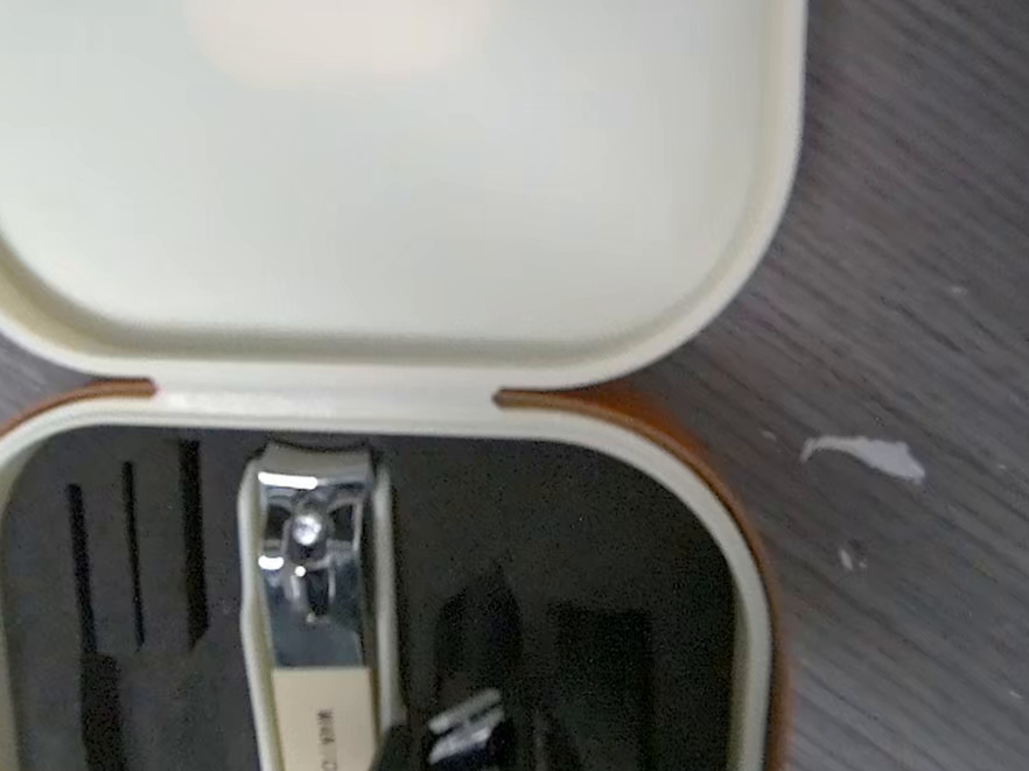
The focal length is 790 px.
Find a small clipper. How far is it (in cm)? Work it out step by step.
Location: (316, 497)
Edge pixels: (260, 703), (393, 697)
Apparent span = sqrt((393 - 260)**2 + (703 - 697)**2) = 133 px
True span ~ 1.8 cm
Distance from the camera = focal length * true span / apparent span = 790 * 1.8 / 133 = 10.7 cm
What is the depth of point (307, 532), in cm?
10.0
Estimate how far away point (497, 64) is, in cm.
9.7
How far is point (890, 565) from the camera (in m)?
0.107
